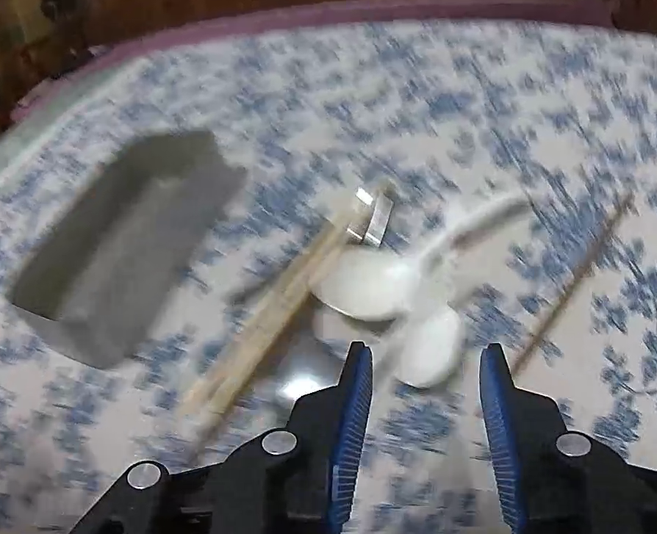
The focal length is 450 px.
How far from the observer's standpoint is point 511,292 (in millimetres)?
250

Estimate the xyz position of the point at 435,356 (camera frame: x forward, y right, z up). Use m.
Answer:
(0.227, 0.054, -0.047)

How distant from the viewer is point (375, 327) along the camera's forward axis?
259 millimetres

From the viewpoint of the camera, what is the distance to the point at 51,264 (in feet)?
1.103

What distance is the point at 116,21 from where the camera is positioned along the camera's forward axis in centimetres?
162.2

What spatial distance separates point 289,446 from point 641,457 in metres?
0.183

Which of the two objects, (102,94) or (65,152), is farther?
(102,94)

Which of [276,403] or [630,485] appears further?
[276,403]

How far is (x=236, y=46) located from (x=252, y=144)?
0.381 m

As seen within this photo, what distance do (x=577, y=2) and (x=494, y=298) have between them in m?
1.077

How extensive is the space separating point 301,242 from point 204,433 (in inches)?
5.91

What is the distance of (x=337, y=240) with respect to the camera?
303 mm

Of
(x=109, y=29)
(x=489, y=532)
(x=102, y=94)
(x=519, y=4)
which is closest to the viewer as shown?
(x=489, y=532)

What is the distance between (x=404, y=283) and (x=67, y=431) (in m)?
0.250

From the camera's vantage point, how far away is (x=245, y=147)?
44.2cm

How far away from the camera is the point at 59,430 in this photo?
0.853 feet

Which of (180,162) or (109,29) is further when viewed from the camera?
(109,29)

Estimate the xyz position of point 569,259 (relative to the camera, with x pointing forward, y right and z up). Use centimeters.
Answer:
(25.5, 15.0, 0.4)

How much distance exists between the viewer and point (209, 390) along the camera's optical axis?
25.7 cm

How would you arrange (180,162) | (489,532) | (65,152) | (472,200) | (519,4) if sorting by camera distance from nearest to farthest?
(489,532) → (472,200) → (180,162) → (65,152) → (519,4)

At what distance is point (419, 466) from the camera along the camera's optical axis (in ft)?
0.649

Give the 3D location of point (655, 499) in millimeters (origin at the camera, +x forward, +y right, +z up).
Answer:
(54, 52, -41)
